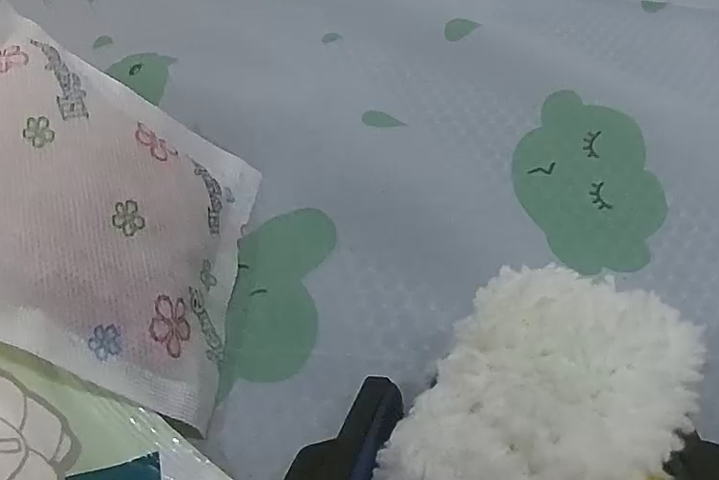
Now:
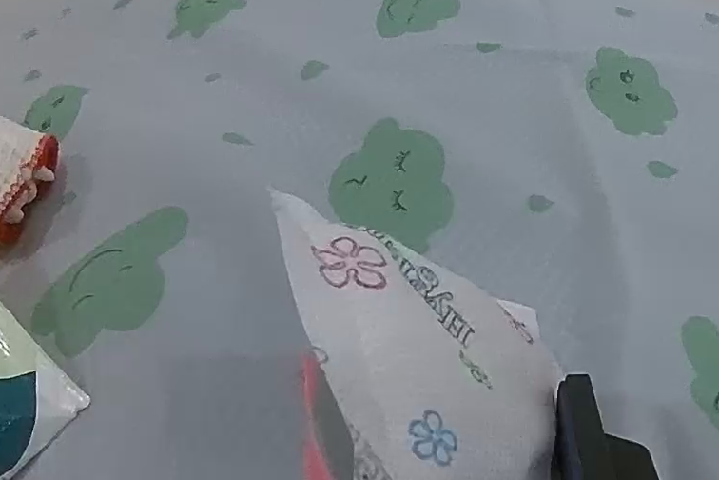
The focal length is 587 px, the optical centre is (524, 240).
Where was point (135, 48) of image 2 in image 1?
[230, 7]
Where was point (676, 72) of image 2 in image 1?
out of view
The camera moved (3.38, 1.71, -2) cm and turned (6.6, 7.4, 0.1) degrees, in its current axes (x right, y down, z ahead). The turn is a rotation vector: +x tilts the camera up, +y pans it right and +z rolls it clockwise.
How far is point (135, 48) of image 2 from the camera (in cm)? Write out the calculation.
In image 1: (230, 7)
Lens distortion: too large to triangulate
Estimated depth ≈ 21.8 cm
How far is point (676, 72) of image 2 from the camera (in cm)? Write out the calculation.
In image 1: out of view, so can't triangulate
Estimated depth ≈ 22.9 cm
